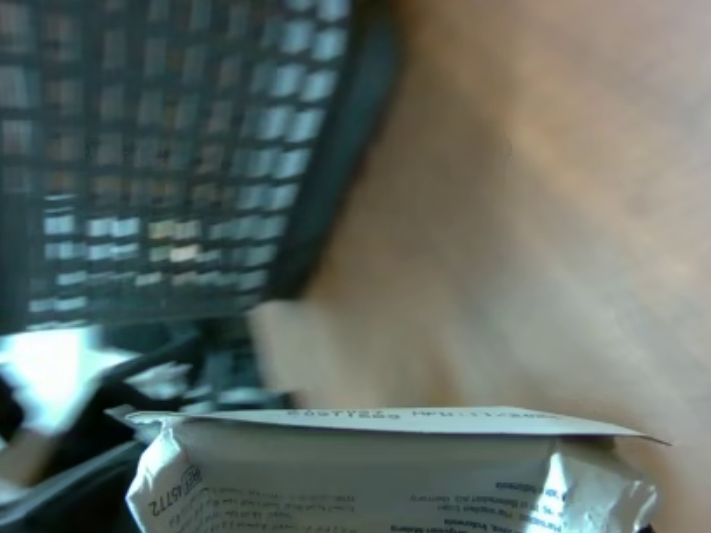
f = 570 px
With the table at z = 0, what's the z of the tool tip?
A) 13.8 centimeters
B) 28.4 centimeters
A) 13.8 centimeters
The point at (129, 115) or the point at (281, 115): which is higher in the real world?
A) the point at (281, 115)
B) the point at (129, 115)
B) the point at (129, 115)
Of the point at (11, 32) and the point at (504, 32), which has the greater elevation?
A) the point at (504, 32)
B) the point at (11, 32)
B) the point at (11, 32)
